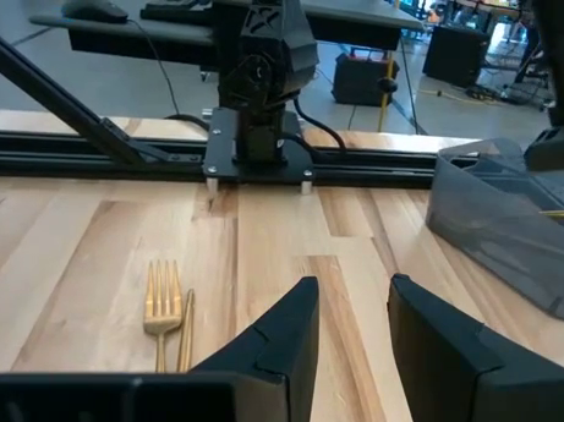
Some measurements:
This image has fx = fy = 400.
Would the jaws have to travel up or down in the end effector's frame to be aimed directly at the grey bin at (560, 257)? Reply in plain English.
In the end effector's frame, the vertical direction toward the grey bin at (560, 257) is down.
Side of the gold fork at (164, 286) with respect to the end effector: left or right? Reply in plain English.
Relative to the end effector, the gold fork at (164, 286) falls on the left.
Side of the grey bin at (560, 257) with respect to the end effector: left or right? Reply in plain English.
Relative to the end effector, the grey bin at (560, 257) falls on the right.
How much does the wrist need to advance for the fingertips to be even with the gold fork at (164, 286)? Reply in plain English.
The approach depth from the fingertips to the gold fork at (164, 286) is about 17.6cm.
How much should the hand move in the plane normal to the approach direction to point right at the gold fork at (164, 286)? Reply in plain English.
The in-plane displacement from the gripper axis to the gold fork at (164, 286) amounts to 13.3cm to the left and 10.0cm down.
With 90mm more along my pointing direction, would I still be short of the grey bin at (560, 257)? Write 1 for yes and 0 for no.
1
